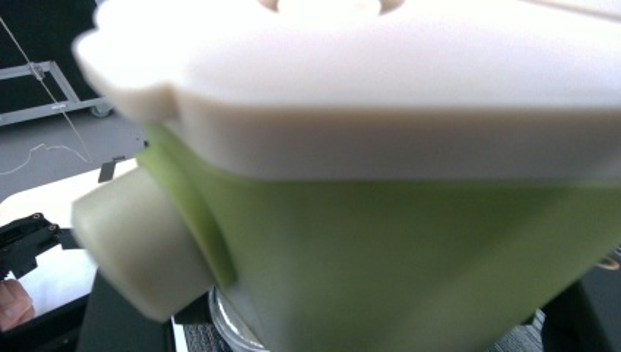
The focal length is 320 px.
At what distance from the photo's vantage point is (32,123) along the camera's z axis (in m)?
1.654

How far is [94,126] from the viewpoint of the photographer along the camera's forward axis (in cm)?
162.0

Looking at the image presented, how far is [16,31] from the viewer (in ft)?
4.186

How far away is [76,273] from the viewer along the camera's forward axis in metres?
0.381

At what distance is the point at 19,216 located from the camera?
0.458 m

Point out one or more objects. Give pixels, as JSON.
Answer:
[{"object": "cream lid", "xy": [366, 94]}]

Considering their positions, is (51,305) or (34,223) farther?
(51,305)

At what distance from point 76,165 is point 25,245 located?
1.432 m

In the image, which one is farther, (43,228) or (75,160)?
(75,160)

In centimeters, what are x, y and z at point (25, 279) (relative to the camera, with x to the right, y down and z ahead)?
(-34.2, 12.5, 38.1)

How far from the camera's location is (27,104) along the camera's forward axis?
146.8 cm

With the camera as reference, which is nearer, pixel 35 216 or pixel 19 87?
pixel 35 216

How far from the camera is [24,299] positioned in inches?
11.42

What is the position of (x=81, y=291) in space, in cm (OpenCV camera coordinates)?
(-26.5, 13.4, 36.6)

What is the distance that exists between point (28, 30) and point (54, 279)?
142.4 cm

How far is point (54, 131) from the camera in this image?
1.617 metres

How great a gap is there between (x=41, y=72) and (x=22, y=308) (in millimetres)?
1556
